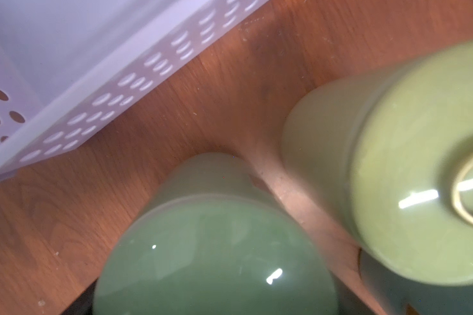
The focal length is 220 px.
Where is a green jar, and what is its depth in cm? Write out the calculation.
Pixel: (382, 134)
Edge pixels: (405, 62), (405, 277)
Span in the image = 277 - 62 = 215 px
Actual span: about 6.9 cm
Distance from the camera = focal length * actual span / span in the image = 220 * 6.9 / 215 = 7.1 cm
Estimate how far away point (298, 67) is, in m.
0.146
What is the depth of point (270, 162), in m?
0.157
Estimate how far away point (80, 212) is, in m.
0.164
